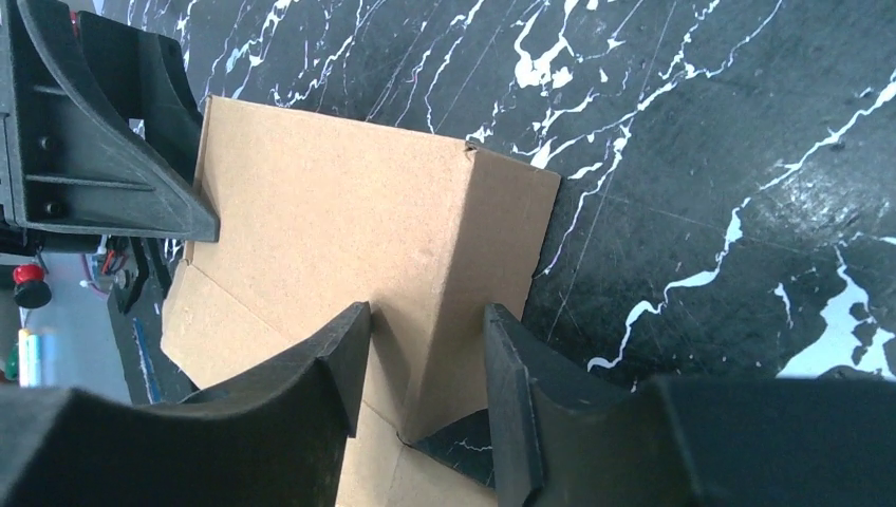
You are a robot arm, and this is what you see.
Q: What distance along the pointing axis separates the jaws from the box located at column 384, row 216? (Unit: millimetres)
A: The forward offset of the box located at column 384, row 216 from the gripper's fingertips along the approach axis is 21 millimetres.
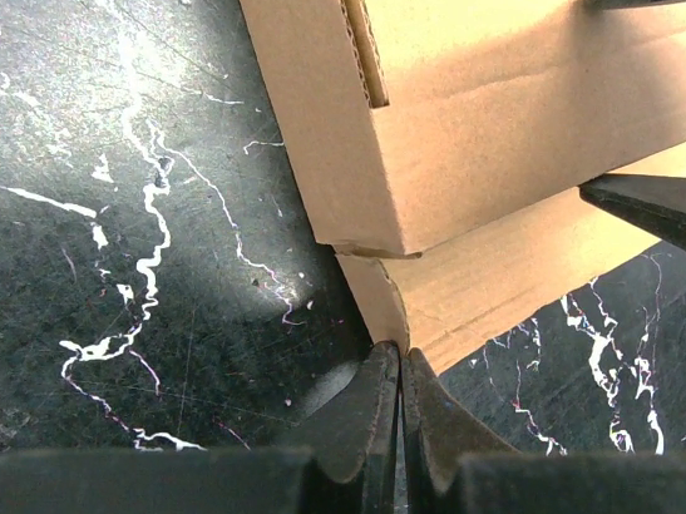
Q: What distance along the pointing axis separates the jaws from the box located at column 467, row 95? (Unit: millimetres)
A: The forward offset of the box located at column 467, row 95 from the gripper's fingertips along the approach axis is 25 millimetres.
